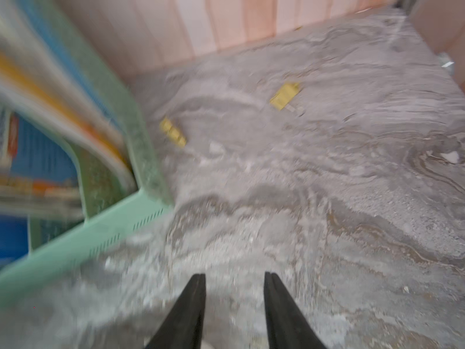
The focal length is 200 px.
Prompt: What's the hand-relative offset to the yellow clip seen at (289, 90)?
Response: 87 mm to the right, 56 mm up and 293 mm forward, gripper frame.

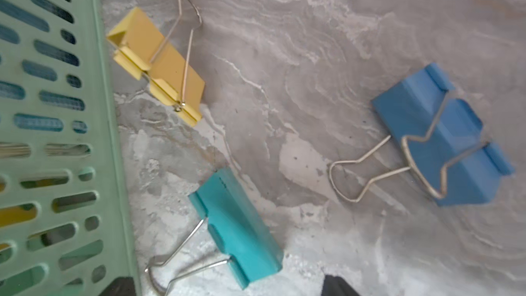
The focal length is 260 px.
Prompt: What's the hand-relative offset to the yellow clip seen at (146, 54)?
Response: 36 mm to the left, 70 mm up and 50 mm forward, gripper frame.

